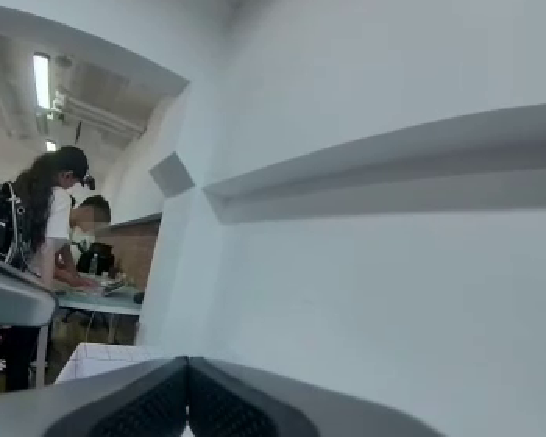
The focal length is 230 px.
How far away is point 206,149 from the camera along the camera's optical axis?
106.7cm

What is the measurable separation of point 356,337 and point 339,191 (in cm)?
41.1

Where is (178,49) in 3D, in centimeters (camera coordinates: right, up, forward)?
(-40.7, 86.9, 99.2)

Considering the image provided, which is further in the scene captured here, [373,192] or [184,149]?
[184,149]

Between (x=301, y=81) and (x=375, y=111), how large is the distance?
0.28 meters

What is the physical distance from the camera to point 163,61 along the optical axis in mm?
935

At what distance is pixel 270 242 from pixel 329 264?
0.24 m

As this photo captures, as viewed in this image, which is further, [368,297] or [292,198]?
[292,198]

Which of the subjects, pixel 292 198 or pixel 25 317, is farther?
pixel 292 198

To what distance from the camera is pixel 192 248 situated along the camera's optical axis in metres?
0.98

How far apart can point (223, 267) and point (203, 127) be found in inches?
26.41

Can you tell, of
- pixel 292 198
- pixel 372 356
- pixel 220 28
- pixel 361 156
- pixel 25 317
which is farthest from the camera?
pixel 220 28

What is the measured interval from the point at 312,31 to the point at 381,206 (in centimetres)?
60.1

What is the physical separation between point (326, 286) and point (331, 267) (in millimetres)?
54

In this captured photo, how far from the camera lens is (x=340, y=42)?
63.3 centimetres

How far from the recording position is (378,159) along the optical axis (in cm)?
67.5

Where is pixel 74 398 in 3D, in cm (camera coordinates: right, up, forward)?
(-5.5, -5.6, 4.2)

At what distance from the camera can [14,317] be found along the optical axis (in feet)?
0.27

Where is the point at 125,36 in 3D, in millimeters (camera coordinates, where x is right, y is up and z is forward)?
(-590, 864, 791)

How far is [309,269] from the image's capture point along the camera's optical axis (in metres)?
0.74

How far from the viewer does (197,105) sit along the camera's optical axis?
105.4cm

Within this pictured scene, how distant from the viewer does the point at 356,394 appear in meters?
0.53

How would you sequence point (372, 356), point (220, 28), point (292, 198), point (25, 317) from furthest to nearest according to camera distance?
point (220, 28), point (292, 198), point (372, 356), point (25, 317)
